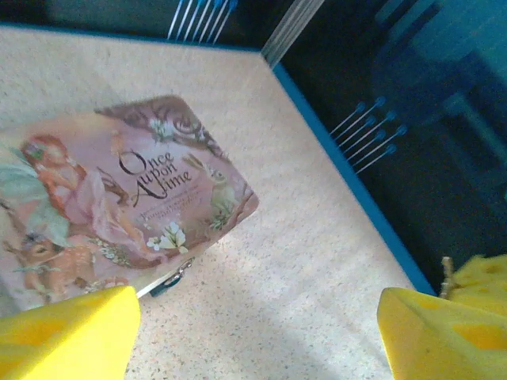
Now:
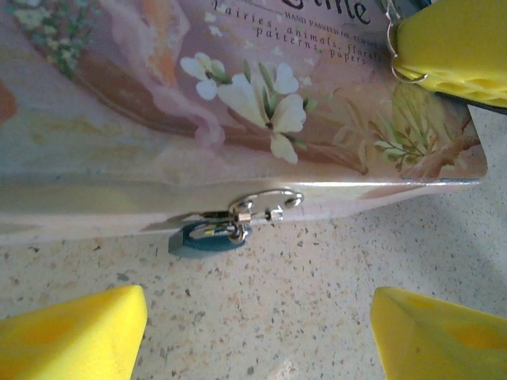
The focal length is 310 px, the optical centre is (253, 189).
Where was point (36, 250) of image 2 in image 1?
out of view
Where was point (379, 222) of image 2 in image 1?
[221, 352]
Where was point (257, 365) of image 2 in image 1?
out of view
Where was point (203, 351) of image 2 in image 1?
out of view
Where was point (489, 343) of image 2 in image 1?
on the gripper
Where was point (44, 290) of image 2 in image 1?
out of view
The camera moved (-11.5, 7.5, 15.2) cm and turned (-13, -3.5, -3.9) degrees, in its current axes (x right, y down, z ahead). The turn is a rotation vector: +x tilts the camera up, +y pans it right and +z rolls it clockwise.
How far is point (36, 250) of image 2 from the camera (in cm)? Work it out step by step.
Same point in image 1: out of view, so can't triangulate
Estimated depth ≈ 11.8 cm
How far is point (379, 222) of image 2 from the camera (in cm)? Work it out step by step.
Same point in image 1: (221, 352)
Lens distortion: small
With the camera's turn undone = (221, 352) rotated by (13, 3.5, 3.9) degrees = (234, 268)
Parallax in x = 234 − 379 = -145 px
Pixels from centre = 234 − 253 = -19 px
Depth = (focal length × move right − pixels from centre × move ahead) / parallax = (310 × (-11.5) − (-19) × 15.2) / (-145) = (-3565 − (-288.8)) / (-145) = -3276.2 / (-145) = 22.6 cm
